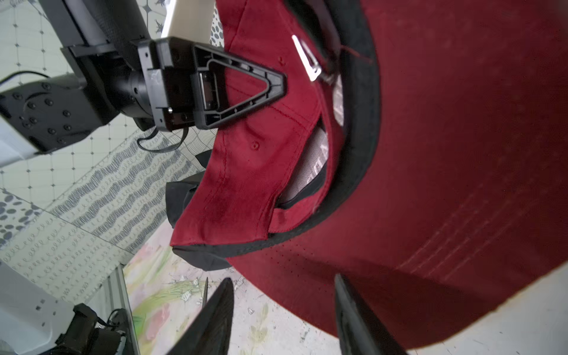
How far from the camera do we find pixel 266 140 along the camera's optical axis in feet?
0.578

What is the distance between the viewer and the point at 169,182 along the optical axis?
64.1cm

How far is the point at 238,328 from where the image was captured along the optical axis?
348 millimetres

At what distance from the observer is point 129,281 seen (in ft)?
1.958

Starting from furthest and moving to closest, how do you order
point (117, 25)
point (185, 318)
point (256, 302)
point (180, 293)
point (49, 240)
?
1. point (49, 240)
2. point (180, 293)
3. point (185, 318)
4. point (256, 302)
5. point (117, 25)

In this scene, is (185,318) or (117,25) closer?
(117,25)

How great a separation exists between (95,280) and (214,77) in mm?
830

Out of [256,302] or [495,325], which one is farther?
[256,302]

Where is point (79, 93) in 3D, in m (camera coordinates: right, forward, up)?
(-0.188, 0.184, 0.069)

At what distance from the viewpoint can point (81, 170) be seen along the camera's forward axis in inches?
22.83

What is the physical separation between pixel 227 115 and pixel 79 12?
150 millimetres

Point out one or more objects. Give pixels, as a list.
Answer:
- small silver metal buckle [309, 64]

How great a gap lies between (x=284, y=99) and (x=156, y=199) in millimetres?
746

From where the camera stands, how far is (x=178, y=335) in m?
0.397

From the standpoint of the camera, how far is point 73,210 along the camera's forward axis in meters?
0.582

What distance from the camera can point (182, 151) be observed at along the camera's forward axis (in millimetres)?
764

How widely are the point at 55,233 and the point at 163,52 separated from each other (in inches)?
28.95

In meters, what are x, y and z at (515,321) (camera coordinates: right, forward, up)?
(0.249, 0.211, -0.147)
